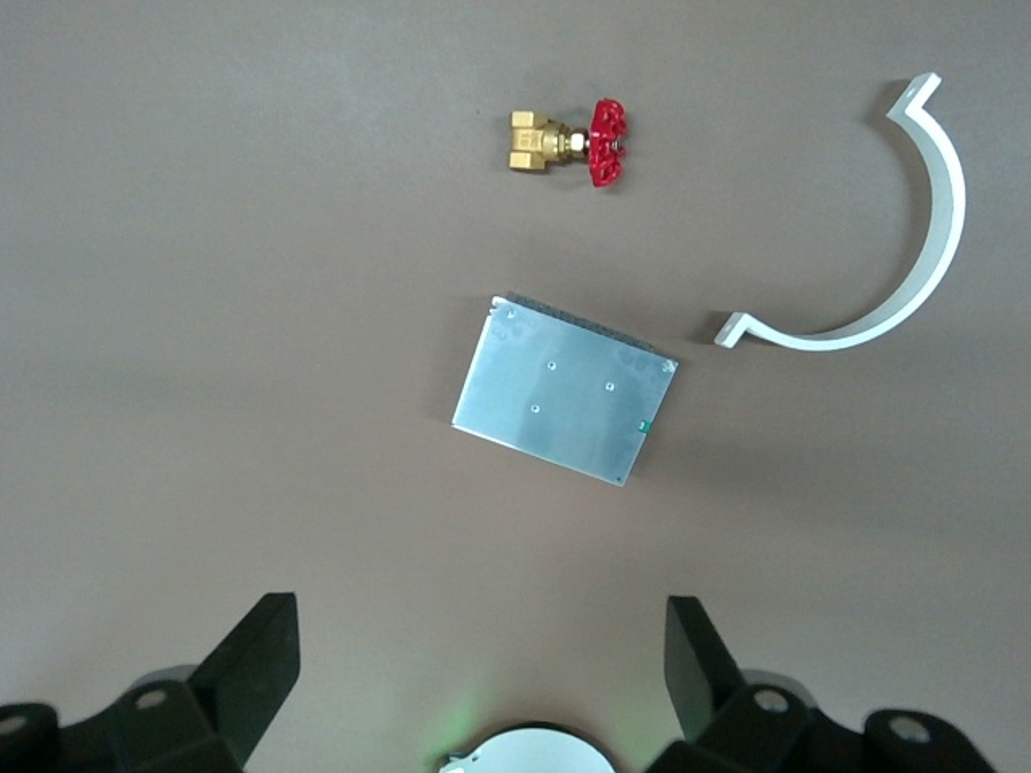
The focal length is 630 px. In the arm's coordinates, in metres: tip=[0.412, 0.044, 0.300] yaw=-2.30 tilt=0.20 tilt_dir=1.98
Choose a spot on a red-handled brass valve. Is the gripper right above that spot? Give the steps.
Red-handled brass valve: pixel (542, 140)
Going straight down, the gripper lands at: (537, 380)
Error right in the image: about 0.005 m
Error up in the image: about 0.153 m
Image right, in the arm's axes = (cos(yaw), sin(yaw)) = (cos(-2.30), sin(-2.30)) = (-0.666, -0.746)
Image up, in the arm's axes = (-sin(yaw), cos(yaw)) = (0.746, -0.666)
Move = error right * image right + error up * image up = 0.005 * (-0.666, -0.746) + 0.153 * (0.746, -0.666) = (0.111, -0.106) m
Target = tip + move = (0.412, 0.044) + (0.111, -0.106) = (0.523, -0.062) m
Length of the move = sqrt(0.111^2 + (-0.106)^2) = 0.153 m
Lined up (within 0.02 m)? 0.153 >= 0.02, so no
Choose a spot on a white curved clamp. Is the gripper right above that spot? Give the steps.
White curved clamp: pixel (907, 111)
Going straight down, the gripper lands at: (537, 380)
Error right in the image: about 0.223 m
Error up in the image: about 0.163 m
Image right, in the arm's axes = (cos(yaw), sin(yaw)) = (cos(-2.30), sin(-2.30)) = (-0.666, -0.746)
Image up, in the arm's axes = (-sin(yaw), cos(yaw)) = (0.746, -0.666)
Move = error right * image right + error up * image up = 0.223 * (-0.666, -0.746) + 0.163 * (0.746, -0.666) = (-0.027, -0.275) m
Target = tip + move = (0.412, 0.044) + (-0.027, -0.275) = (0.385, -0.231) m
Length of the move = sqrt((-0.027)^2 + (-0.275)^2) = 0.276 m
Lined up (within 0.02 m)? 0.276 >= 0.02, so no
